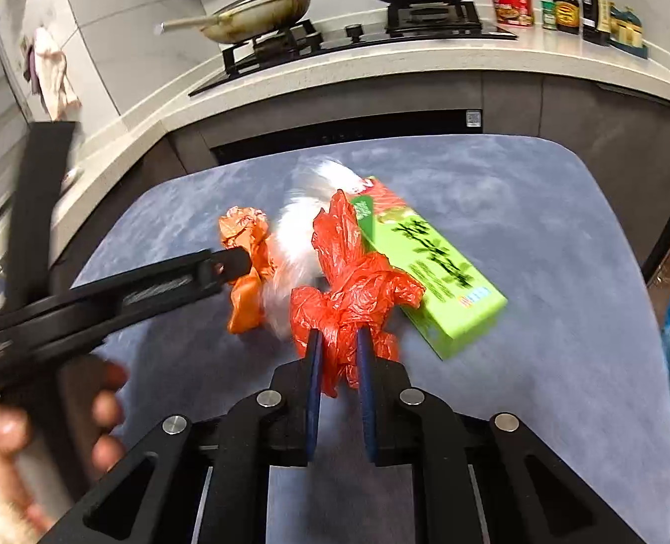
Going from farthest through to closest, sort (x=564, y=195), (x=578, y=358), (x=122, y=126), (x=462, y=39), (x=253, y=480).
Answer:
(x=122, y=126)
(x=462, y=39)
(x=564, y=195)
(x=578, y=358)
(x=253, y=480)

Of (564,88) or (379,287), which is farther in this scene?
(564,88)

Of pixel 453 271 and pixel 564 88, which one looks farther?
pixel 564 88

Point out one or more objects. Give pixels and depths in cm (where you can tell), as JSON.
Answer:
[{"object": "white bag", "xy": [299, 237], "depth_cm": 20.0}, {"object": "green carton", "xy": [428, 267], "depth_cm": 16.8}, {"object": "red plastic bag", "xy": [353, 287], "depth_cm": 13.4}, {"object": "orange wrapper", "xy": [246, 247]}]

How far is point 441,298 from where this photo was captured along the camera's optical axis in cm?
15.3

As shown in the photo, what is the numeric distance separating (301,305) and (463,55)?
1.601 ft

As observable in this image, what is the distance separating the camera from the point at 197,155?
65.5 cm

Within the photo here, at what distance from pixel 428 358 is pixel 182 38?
1134 mm

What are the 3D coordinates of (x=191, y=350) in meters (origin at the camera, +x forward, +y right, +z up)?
(0.212, -0.109, -0.060)

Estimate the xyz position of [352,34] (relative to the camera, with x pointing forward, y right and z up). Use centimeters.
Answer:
(50.1, 3.4, 49.1)

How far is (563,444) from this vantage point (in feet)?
0.349

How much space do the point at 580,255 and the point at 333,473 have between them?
0.215 meters

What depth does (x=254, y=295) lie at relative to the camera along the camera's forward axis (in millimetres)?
192

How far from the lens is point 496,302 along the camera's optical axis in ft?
0.470

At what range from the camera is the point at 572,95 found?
36.7 cm

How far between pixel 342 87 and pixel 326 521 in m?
0.585

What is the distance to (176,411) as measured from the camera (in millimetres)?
181

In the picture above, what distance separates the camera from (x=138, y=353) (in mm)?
226
